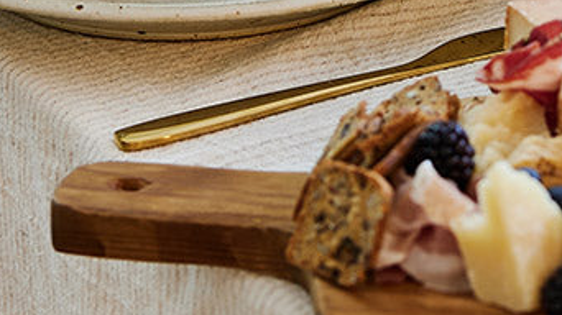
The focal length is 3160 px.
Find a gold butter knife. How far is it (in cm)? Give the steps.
Location: (304, 92)
Endpoints: (119, 143), (503, 38)
Size in the image = sqrt((503 - 119)**2 + (143 - 38)**2) = 398 px
True size ~ 15.2 cm
Depth = focal length * true size / size in the image = 3160 * 15.2 / 398 = 120.7 cm
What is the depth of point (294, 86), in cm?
122.8
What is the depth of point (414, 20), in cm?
128.0
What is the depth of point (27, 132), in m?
1.229
